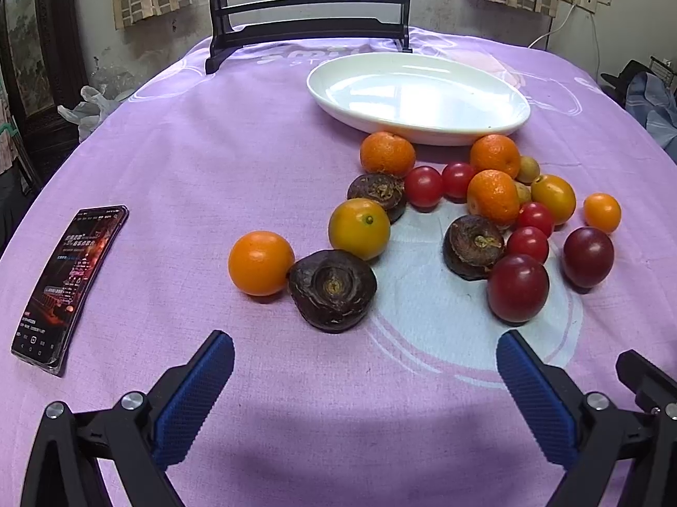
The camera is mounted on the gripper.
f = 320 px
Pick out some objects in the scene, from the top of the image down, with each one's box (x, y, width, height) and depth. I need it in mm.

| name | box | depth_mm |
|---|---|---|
| white oval plate | [307, 52, 223, 94] | 349 |
| red cherry tomato | [442, 162, 33, 40] | 230 |
| red cherry tomato | [404, 166, 40, 43] | 224 |
| dark dried mushroom | [347, 173, 59, 50] | 216 |
| red cherry tomato | [516, 202, 38, 36] | 201 |
| dark dried mushroom | [443, 215, 62, 65] | 189 |
| red cherry tomato | [506, 226, 43, 38] | 182 |
| dark dried mushroom | [288, 250, 89, 83] | 163 |

